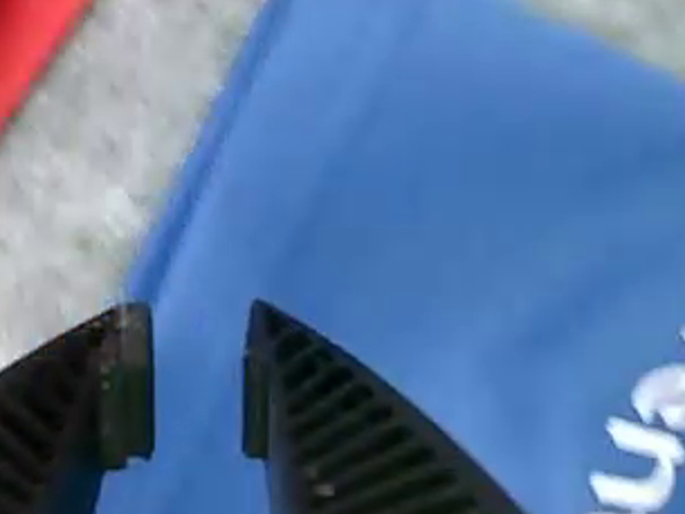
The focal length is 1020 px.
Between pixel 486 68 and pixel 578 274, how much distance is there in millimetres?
35

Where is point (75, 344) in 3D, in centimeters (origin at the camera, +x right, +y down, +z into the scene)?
(-3.1, 1.0, 11.7)

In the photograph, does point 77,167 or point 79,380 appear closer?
point 79,380

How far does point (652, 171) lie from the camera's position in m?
0.16

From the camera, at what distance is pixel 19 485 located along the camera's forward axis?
9.2 centimetres

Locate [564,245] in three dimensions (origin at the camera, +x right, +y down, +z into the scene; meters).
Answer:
(0.033, -0.002, 0.164)

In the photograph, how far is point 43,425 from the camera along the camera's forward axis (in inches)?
4.04

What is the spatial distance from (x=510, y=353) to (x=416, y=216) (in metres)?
0.03

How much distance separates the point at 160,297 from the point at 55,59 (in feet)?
0.14

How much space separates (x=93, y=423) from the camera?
111 millimetres

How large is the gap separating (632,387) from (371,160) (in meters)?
0.05

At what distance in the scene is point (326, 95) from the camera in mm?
155

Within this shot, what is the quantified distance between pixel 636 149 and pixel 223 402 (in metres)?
0.07

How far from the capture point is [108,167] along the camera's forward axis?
153 mm

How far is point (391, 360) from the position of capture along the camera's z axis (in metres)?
0.16

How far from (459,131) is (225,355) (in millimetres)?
50

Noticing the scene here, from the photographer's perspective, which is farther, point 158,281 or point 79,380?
point 158,281

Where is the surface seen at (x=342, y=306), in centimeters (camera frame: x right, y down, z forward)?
(0.0, 0.8, 16.1)

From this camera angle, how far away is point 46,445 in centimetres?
10.0

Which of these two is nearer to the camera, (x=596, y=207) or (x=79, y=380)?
(x=79, y=380)

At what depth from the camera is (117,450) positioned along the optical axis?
11.6 cm
